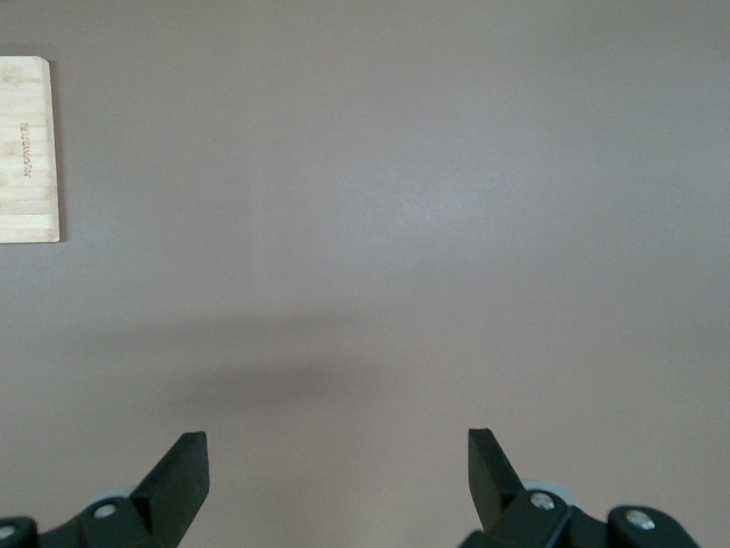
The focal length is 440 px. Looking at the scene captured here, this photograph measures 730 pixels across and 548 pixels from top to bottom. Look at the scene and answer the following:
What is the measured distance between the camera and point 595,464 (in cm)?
62.7

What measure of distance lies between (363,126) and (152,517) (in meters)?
0.55

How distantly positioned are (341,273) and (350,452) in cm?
25.3

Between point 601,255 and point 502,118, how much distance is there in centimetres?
23.4

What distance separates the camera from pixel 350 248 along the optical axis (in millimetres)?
604

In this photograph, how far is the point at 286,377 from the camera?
0.61 meters

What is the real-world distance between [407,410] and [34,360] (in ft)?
1.72

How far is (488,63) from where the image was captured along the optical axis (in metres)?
0.59

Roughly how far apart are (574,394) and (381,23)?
1.889 feet

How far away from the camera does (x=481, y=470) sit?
0.13 meters

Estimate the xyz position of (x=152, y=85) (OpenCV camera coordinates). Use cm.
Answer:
(-28.9, -25.6, 58.7)

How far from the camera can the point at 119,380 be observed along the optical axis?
24.01 inches

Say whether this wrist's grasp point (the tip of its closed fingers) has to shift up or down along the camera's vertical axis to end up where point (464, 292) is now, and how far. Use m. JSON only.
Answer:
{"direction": "up", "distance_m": 0.036}

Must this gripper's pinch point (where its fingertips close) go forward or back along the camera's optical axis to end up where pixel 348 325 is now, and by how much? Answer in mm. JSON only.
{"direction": "forward", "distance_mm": 446}

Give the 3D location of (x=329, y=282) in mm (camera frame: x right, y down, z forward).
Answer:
(-53, 9, 606)

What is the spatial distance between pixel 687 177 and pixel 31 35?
2.972ft

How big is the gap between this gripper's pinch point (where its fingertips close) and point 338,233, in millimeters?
455

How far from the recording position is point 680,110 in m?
0.60

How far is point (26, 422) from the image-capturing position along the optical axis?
0.61 meters

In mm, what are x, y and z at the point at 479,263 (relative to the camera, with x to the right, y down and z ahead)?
(154, -17, 608)

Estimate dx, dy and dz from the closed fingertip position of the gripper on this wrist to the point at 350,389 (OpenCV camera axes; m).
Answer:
(-0.013, 0.099, 0.452)

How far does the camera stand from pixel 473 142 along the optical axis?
59.8cm
